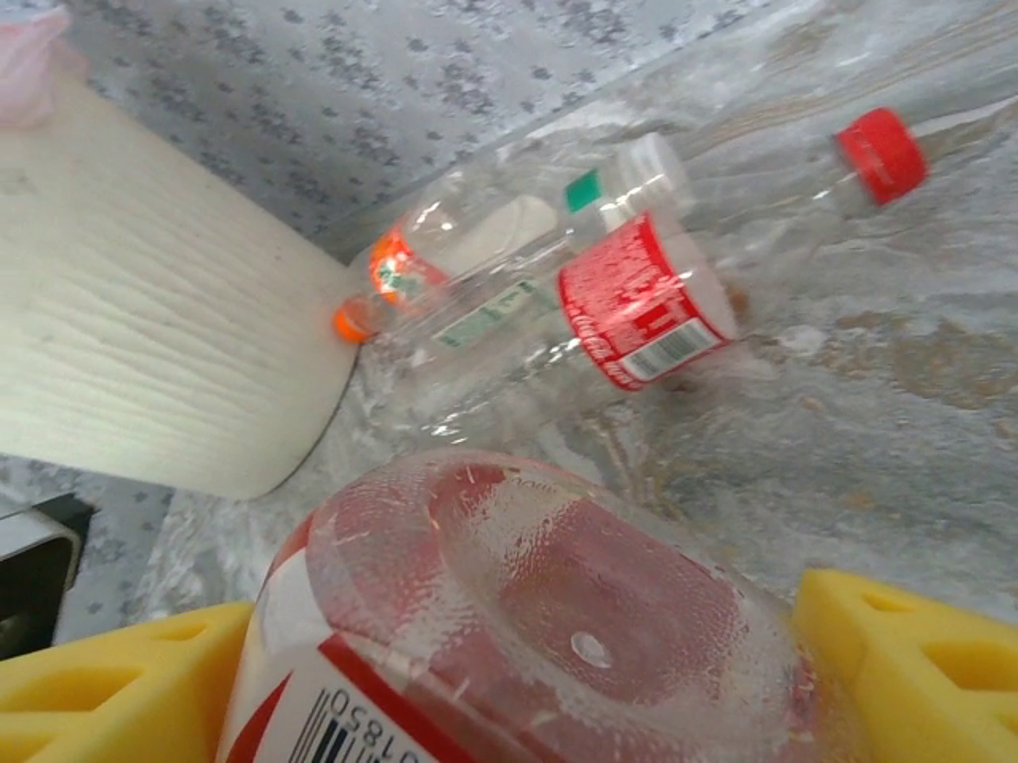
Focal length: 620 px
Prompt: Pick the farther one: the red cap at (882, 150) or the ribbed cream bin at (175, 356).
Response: ribbed cream bin

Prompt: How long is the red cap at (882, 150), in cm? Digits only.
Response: 2.9

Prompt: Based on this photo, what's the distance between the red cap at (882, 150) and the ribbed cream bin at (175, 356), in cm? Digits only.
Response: 38.0

